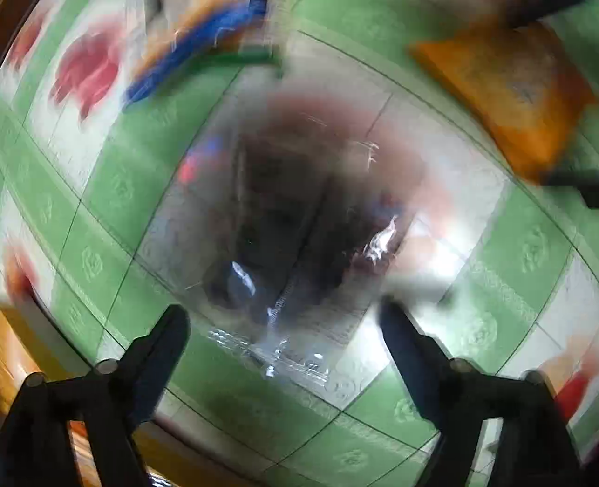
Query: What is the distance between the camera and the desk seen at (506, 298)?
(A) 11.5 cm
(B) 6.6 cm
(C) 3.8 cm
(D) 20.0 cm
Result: (A) 11.5 cm
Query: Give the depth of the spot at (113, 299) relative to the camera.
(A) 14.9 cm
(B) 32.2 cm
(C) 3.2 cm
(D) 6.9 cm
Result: (A) 14.9 cm
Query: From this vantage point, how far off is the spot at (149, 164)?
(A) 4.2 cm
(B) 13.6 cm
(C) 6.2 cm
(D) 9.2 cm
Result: (B) 13.6 cm
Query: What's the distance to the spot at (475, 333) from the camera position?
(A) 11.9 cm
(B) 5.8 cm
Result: (A) 11.9 cm
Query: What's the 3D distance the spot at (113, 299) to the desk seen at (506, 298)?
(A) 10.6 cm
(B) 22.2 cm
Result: (B) 22.2 cm
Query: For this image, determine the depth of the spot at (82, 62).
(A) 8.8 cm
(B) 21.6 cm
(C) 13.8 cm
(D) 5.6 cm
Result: (C) 13.8 cm
